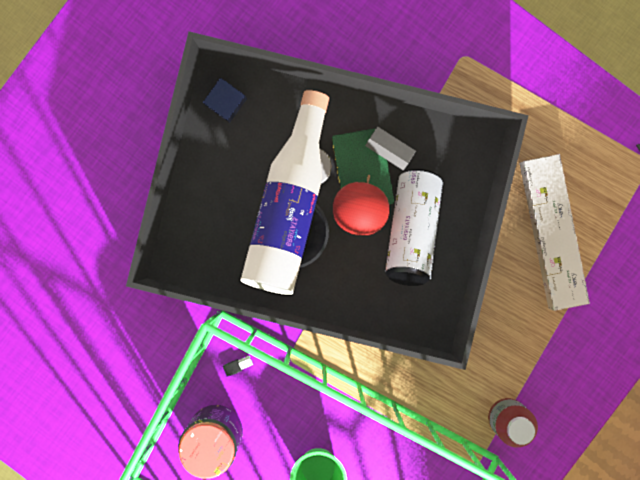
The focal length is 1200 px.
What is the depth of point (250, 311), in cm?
137.4
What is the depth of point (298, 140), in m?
1.364
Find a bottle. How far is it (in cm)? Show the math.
Pixel: (513, 422)
Endpoints: (498, 436), (526, 409)
Span in pixels = sqrt((526 - 498)^2 + (436 - 409)^2) = 39 px
True span: about 4.6 cm
Depth = focal length * true span / span in pixels = 1200 * 4.6 / 39 = 141.5 cm
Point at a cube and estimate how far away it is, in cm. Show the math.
Pixel: (225, 100)
Endpoints: (211, 90), (238, 110)
Span in pixels = sqrt((238 - 211)^2 + (110 - 90)^2) = 34 px
True span: about 4.1 cm
Depth = focal length * true span / span in pixels = 1200 * 4.1 / 34 = 144.7 cm
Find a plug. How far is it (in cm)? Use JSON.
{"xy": [237, 366], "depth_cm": 148.2}
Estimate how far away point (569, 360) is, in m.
1.494
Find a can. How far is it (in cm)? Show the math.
Pixel: (414, 227)
Endpoints: (406, 285), (422, 169)
Span in pixels = sqrt((422 - 406)^2 + (285 - 169)^2) = 117 px
True span: about 14.0 cm
Depth = focal length * true span / span in pixels = 1200 * 14.0 / 117 = 143.6 cm
